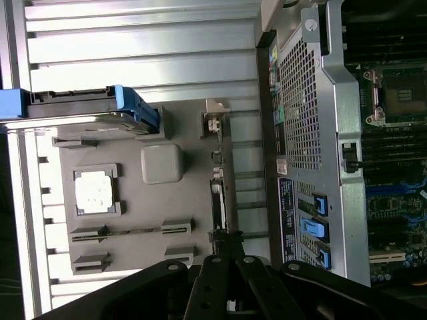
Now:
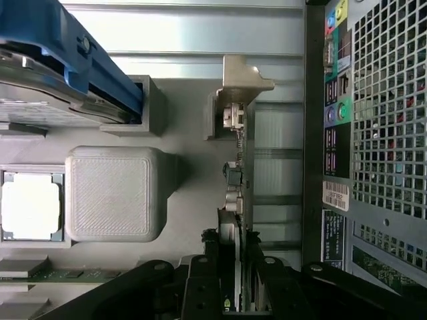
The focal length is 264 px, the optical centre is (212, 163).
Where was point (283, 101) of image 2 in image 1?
[248, 109]
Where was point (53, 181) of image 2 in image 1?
[105, 174]
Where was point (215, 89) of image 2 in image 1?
[202, 108]
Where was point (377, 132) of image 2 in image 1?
[296, 125]
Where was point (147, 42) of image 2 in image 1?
[156, 79]
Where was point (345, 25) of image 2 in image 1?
[276, 63]
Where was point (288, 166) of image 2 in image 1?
[255, 152]
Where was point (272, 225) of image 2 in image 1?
[248, 192]
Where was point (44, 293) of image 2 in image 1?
[104, 247]
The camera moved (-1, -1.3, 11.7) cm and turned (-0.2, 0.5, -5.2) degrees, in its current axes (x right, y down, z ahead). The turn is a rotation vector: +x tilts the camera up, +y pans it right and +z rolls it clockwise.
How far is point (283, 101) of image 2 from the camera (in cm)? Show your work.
Same point in image 1: (248, 109)
Lens distortion: small
Without the rotation = (248, 109) rotated by (0.2, -0.5, 5.2) degrees = (250, 111)
Shift in x = 250 - 283 = -33 px
Pixels from centre = 250 - 212 = 38 px
Depth = (focal length * move right - pixels from centre * move ahead) / shift = (264 * (-1) - 38 * 11.7) / (-33) = (-264 - 444.6) / (-33) = -708.6 / (-33) = 21.5 cm
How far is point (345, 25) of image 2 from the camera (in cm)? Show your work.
Same point in image 1: (276, 63)
Lens distortion: small
Without the rotation = (276, 63) rotated by (0.2, -0.5, 5.2) degrees = (282, 68)
Shift in x = 282 - 345 = -63 px
Pixels from centre = 282 - 212 = 70 px
Depth = (focal length * move right - pixels from centre * move ahead) / shift = (264 * (-1) - 70 * 11.7) / (-63) = (-264 - 819) / (-63) = -1083 / (-63) = 17.2 cm
